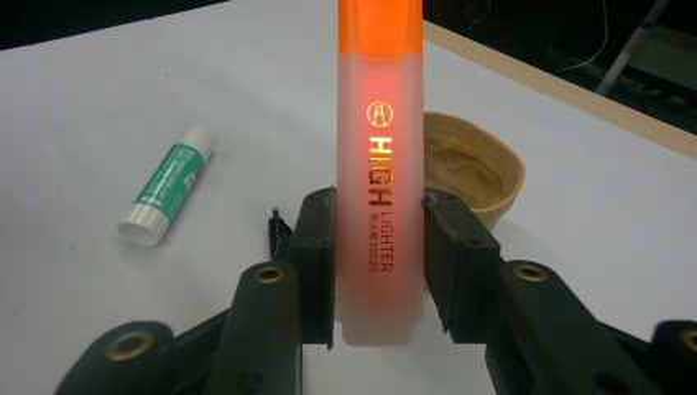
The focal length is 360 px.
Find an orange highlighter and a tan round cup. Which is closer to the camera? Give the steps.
Orange highlighter: pixel (380, 35), depth: about 8.2 cm
Tan round cup: pixel (475, 168), depth: about 21.0 cm
Depths: 8.2 < 21.0
Closer: orange highlighter
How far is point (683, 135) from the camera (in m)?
0.384
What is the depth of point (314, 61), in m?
0.397
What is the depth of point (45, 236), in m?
0.222
